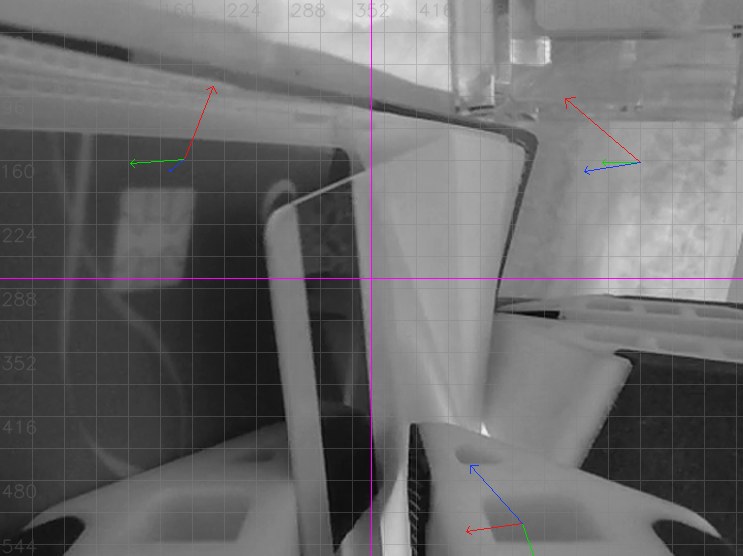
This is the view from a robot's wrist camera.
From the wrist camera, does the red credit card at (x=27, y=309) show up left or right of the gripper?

Going by the photo, left.

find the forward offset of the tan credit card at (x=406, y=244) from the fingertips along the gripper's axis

0.6 inches along the approach axis.

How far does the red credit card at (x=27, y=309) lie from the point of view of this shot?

2.4 inches, roughly.

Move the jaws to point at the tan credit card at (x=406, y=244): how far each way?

Roughly 0.2 inches to the right and 1.0 inches up.

